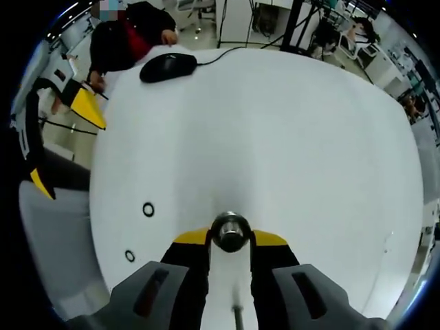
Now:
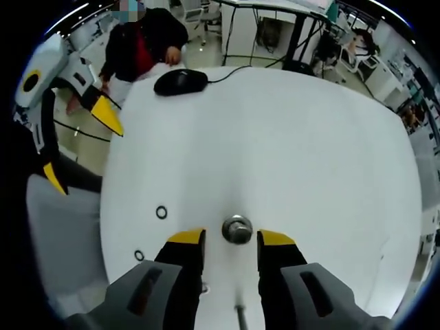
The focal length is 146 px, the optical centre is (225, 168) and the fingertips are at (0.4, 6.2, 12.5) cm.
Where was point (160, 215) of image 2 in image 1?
[147, 212]
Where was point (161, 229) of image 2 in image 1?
[149, 227]
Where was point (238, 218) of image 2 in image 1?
[231, 217]
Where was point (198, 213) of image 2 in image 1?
[188, 210]
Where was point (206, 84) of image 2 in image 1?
[196, 67]
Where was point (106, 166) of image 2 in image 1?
[94, 162]
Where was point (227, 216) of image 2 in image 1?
[219, 213]
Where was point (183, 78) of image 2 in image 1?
[171, 62]
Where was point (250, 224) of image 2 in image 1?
[245, 221]
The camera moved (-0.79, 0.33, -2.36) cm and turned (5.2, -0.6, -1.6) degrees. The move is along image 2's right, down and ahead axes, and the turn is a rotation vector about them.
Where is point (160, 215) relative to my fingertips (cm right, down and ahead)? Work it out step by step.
Match in image 1: (147, 212)
Lens distortion: too large to triangulate
Depth by eye ~ 18.2 cm
Right of the camera ~ -9.0 cm
Down from the camera ~ 6.5 cm
From the fingertips = (right, down, depth) - fingertips = (-9.0, 6.5, 18.2) - (0.4, 6.2, 12.5) = (-9.4, 0.3, 5.7) cm
Between the fingers? no
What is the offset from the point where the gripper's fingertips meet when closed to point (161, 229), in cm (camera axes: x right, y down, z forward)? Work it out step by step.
Match in image 1: (149, 227)
Lens distortion: too large to triangulate
Depth by eye ~ 17.6 cm
Right of the camera ~ -8.9 cm
Down from the camera ~ 8.4 cm
From the fingertips = (right, down, depth) - fingertips = (-8.9, 8.4, 17.6) - (0.4, 6.2, 12.5) = (-9.3, 2.2, 5.1) cm
Between the fingers? no
